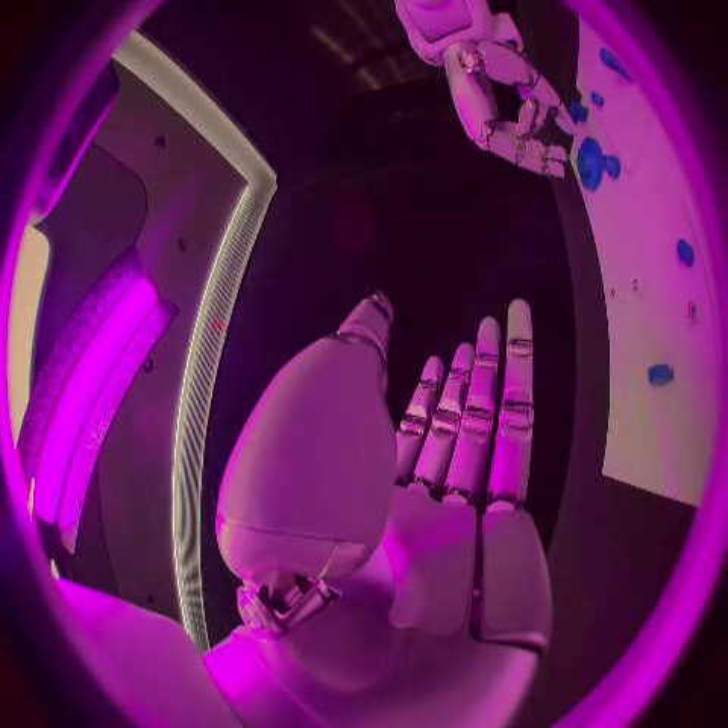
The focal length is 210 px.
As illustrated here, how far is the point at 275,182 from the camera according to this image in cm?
142.4

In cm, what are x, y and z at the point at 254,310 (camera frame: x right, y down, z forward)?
(-64.6, -24.6, 105.5)

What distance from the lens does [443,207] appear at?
723 millimetres

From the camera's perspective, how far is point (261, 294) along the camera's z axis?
1.061 m

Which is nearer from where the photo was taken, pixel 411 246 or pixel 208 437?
pixel 411 246

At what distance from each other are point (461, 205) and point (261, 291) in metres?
1.080

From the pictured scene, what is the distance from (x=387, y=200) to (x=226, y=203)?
1237 mm

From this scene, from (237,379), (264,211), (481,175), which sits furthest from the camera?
(264,211)

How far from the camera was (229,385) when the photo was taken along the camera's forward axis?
3.195 ft

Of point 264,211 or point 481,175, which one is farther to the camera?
point 264,211

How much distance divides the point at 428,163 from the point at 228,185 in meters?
1.436

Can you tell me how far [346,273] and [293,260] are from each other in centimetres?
39.2

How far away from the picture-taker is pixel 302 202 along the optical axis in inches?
45.78

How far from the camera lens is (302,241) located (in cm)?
103.1

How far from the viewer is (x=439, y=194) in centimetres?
74.7

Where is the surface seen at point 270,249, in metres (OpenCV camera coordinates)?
(-0.623, -0.590, 1.164)

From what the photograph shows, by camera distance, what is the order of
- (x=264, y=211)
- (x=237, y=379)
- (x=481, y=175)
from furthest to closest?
(x=264, y=211)
(x=237, y=379)
(x=481, y=175)

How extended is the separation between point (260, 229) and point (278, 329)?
0.905 meters

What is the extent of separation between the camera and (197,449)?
3.035 feet

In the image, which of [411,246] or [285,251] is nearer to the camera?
[411,246]

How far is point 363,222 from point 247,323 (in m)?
0.766

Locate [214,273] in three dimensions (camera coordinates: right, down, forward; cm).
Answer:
(-103.0, -48.7, 111.0)

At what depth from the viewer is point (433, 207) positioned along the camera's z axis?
0.743 metres
